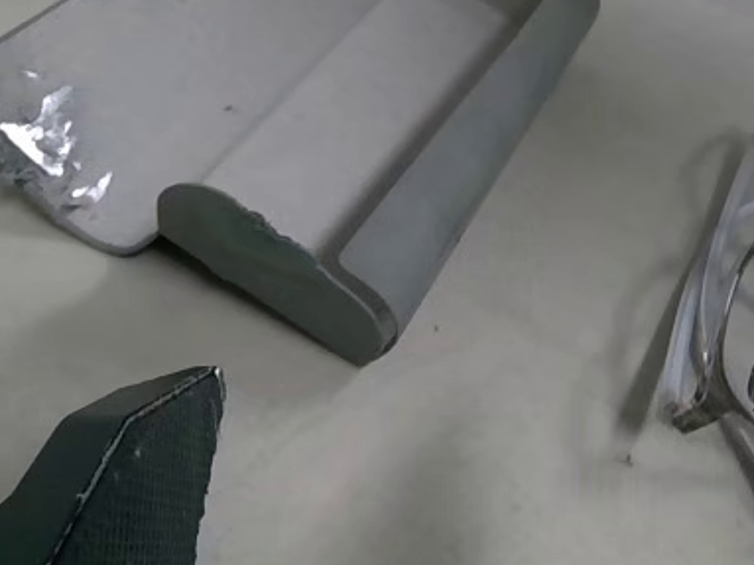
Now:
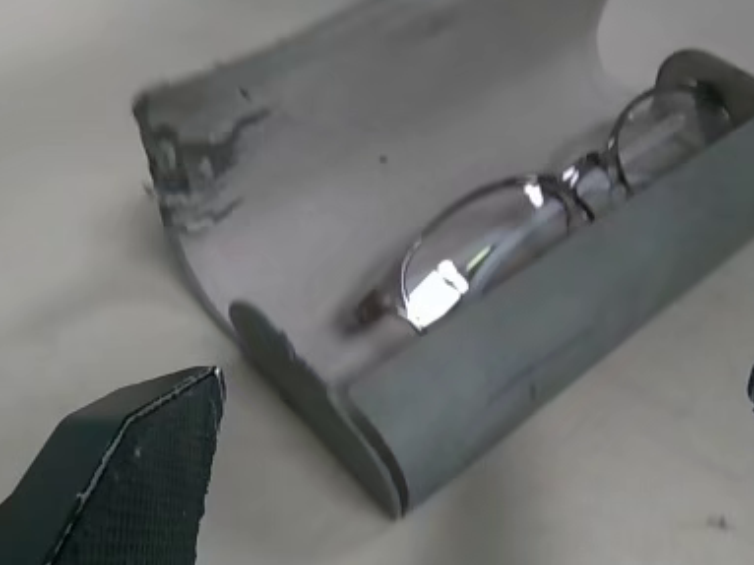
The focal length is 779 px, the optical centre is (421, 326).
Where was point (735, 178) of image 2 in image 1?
moved
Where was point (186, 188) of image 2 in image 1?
moved
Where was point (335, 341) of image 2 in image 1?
moved
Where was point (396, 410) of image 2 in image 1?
moved
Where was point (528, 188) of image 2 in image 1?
moved
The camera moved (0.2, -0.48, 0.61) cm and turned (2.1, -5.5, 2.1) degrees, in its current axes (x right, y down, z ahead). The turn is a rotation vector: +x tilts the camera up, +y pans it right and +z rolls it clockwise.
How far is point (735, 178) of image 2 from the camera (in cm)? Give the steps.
Match in image 1: it moved, so can't triangulate
Depth ≈ 19.4 cm
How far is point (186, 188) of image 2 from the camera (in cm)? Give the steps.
Match in image 1: it moved, so can't triangulate
Depth ≈ 19.4 cm
